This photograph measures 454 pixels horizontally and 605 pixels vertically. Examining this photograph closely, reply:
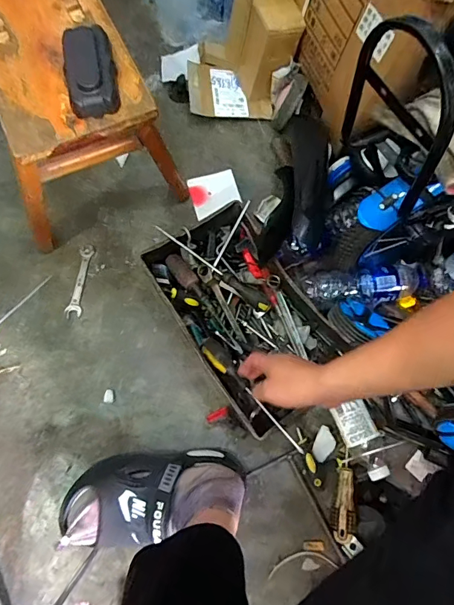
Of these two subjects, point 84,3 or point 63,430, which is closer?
point 84,3

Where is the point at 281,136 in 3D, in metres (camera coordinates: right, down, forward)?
(0.116, -0.356, 0.896)

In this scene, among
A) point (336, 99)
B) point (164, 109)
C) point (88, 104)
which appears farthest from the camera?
point (164, 109)

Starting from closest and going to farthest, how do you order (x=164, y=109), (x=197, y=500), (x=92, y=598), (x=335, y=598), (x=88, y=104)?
(x=335, y=598), (x=88, y=104), (x=197, y=500), (x=92, y=598), (x=164, y=109)

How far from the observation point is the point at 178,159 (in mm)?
879

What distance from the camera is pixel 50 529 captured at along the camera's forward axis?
664 millimetres

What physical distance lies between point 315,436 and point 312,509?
116 millimetres

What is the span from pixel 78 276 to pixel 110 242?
0.09 m

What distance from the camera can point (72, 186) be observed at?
0.85 meters

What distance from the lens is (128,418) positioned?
720 mm

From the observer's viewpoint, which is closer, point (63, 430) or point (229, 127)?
point (63, 430)

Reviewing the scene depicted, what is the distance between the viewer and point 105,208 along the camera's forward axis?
2.839 feet

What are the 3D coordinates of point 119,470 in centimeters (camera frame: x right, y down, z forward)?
(-15.8, 24.6, 61.5)

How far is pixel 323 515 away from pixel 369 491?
88 millimetres

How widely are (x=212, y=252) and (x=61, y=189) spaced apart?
1.106ft

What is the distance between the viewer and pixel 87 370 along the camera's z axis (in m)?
0.74

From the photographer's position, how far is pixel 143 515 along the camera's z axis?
1.907 ft

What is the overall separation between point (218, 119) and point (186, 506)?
0.77 meters

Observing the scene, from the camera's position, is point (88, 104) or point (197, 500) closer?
point (88, 104)

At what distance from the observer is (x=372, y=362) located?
0.43 metres

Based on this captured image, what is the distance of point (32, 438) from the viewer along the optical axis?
0.70 metres

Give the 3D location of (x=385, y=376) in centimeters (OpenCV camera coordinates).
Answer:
(16.2, 7.6, 42.9)

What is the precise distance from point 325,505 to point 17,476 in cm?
50.4
